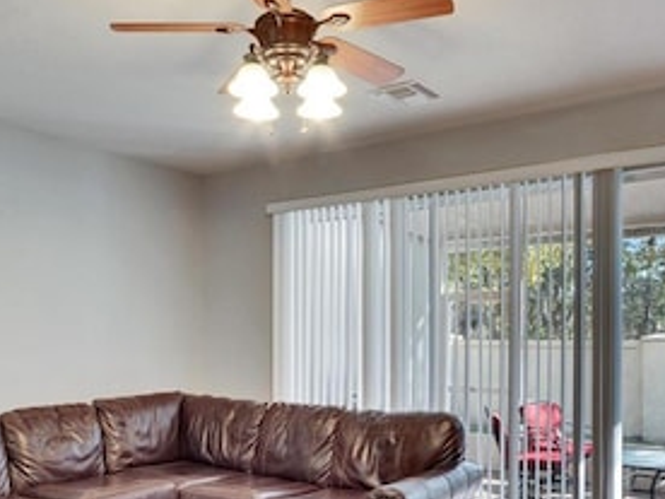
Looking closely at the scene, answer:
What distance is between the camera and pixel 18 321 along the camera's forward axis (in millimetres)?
4709

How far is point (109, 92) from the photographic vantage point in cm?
418

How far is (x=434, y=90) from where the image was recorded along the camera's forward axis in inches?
161

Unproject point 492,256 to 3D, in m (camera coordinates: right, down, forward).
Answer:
(1.03, 0.06, 4.44)

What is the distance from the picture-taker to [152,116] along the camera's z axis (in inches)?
182

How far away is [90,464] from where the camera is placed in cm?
429

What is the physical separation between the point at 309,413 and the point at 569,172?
7.19 feet

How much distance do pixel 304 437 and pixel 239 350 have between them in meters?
1.61

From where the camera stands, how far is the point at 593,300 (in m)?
4.00

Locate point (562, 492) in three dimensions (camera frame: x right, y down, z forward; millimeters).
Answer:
(1382, 1464, 3974)

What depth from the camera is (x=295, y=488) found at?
155 inches

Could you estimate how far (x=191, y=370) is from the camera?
19.4 feet

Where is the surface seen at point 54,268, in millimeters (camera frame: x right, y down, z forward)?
(-1966, 161, 4984)

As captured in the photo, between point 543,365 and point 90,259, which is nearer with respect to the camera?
point 543,365

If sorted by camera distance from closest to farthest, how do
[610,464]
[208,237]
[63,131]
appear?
[610,464] < [63,131] < [208,237]

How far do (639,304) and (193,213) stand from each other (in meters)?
4.20

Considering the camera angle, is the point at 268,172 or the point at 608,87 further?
the point at 268,172

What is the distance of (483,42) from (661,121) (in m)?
1.26

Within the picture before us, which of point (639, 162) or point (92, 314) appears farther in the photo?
point (92, 314)

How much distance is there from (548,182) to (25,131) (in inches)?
137

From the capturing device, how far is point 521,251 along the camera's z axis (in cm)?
433

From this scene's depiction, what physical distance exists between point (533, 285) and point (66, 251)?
3.27m

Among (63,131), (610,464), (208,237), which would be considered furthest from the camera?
(208,237)
